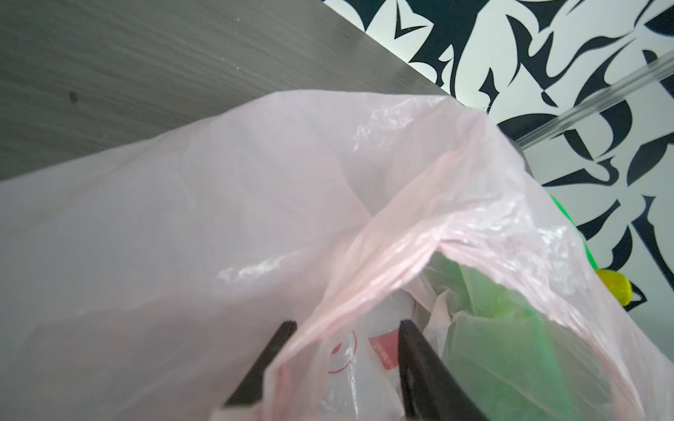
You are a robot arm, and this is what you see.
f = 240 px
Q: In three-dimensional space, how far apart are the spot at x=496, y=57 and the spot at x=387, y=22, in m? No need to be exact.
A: about 0.28 m
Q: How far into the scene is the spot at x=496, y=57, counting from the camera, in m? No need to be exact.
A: about 0.55 m
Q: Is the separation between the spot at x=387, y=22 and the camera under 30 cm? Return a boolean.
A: false
